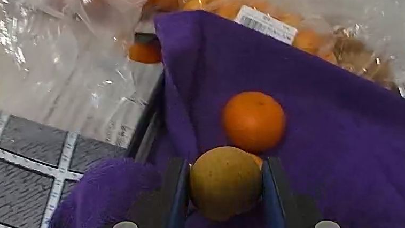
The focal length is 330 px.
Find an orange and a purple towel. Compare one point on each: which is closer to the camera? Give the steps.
Orange: pixel (254, 121), depth ≈ 20.1 cm
Purple towel: pixel (342, 140), depth ≈ 25.8 cm
Compare the depths: 20.1 < 25.8
Closer: orange
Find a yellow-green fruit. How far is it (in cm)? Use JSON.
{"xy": [226, 181], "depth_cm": 10.6}
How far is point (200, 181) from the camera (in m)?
0.11
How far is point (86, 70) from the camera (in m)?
0.20
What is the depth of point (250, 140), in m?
0.20
